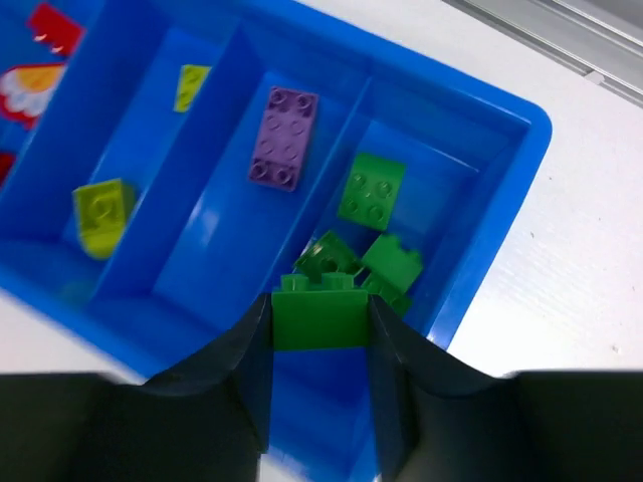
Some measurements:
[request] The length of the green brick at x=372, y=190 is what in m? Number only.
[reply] 0.043
